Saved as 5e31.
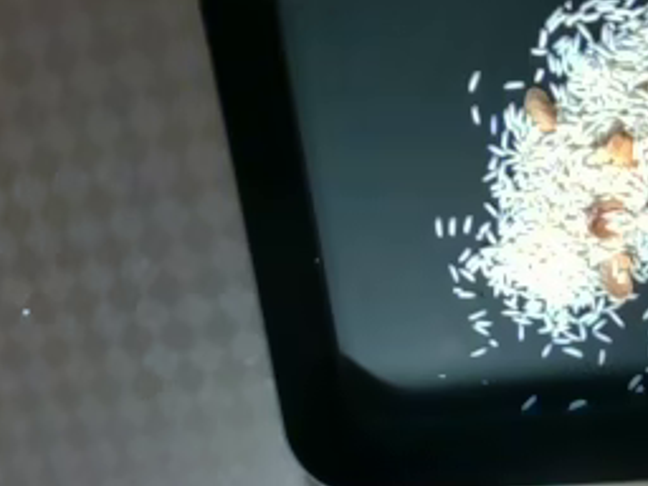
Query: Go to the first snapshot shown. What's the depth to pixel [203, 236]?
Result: around 310 mm
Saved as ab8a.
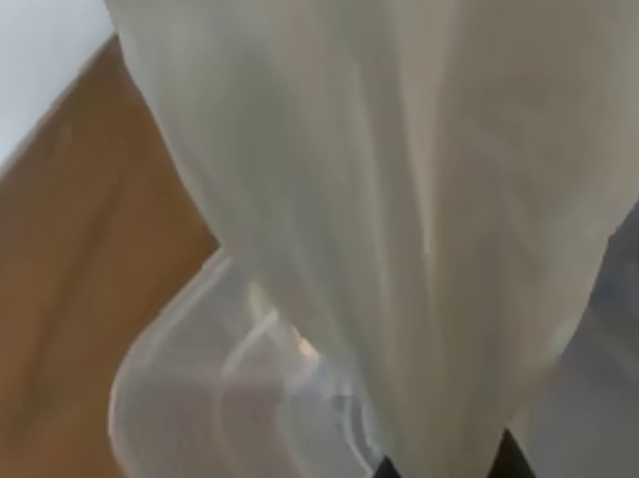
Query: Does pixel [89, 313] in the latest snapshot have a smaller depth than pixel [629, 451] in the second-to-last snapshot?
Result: no
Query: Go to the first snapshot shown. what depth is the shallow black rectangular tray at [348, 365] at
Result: around 304 mm
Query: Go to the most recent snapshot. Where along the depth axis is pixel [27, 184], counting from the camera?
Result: around 426 mm
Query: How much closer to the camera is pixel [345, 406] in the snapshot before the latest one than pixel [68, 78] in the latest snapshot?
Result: 121 mm
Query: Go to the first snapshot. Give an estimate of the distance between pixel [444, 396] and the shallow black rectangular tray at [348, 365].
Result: around 37 mm
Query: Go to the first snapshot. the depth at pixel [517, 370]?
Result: around 286 mm
